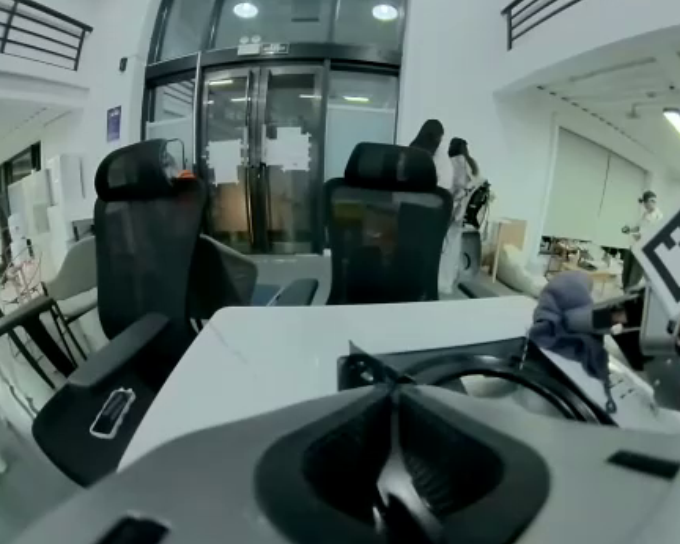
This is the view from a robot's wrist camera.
<question>Depth estimate for the surface at <490, 98>, please. (in cm) A rough figure will do.</question>
<answer>218 centimeters.</answer>
<question>Assess if the surface at <307, 422> is at a larger distance from the camera than the surface at <380, 68>. Return a boolean.</question>
<answer>False</answer>
<question>Compare the depth of the surface at <501, 98> and the surface at <274, 430>. Which is farther?</question>
<answer>The surface at <501, 98>.</answer>
